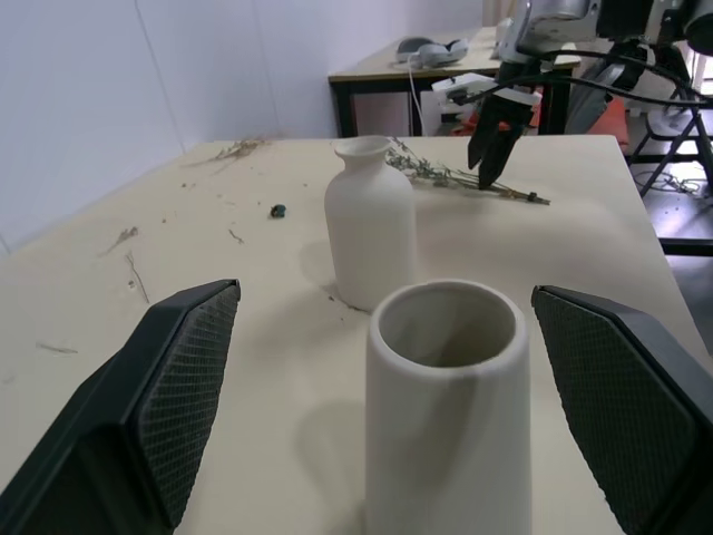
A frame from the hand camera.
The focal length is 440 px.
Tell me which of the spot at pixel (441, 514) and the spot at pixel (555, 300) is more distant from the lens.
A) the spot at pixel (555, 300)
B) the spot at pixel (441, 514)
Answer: B
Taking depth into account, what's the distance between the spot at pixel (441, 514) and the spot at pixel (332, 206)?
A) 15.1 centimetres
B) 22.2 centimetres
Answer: B
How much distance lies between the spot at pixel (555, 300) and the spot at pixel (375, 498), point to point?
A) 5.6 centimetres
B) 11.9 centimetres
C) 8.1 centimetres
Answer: B
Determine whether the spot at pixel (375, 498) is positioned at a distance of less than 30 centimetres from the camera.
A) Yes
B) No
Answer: A
